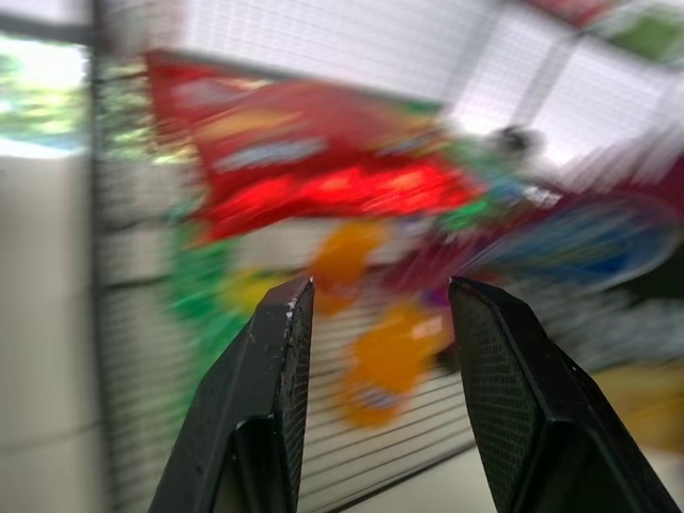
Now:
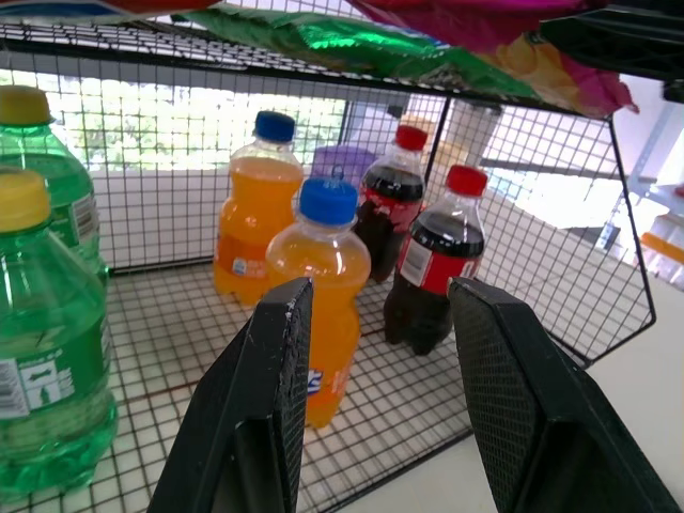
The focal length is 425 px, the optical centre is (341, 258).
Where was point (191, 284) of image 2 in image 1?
hidden
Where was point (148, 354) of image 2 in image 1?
hidden
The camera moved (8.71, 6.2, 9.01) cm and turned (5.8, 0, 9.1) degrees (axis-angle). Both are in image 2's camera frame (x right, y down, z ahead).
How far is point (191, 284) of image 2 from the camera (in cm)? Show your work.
In image 1: hidden, so can't triangulate
Estimated depth ≈ 37.1 cm
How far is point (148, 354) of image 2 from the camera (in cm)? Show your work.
In image 1: hidden, so can't triangulate
Estimated depth ≈ 29.8 cm
